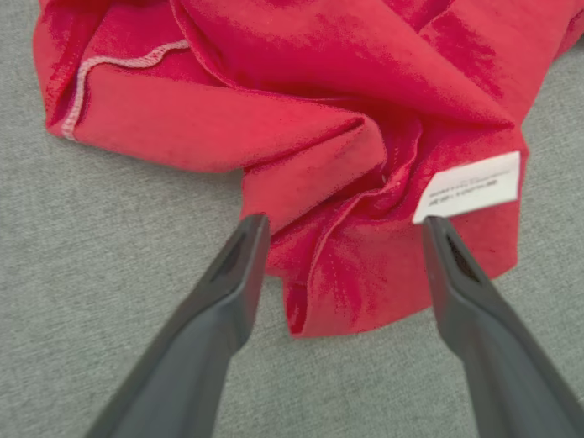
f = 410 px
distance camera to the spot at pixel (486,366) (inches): 3
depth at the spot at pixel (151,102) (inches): 6
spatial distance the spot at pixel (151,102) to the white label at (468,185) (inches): 5
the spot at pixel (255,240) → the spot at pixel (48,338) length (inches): 4
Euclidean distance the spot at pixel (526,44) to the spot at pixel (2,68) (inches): 9
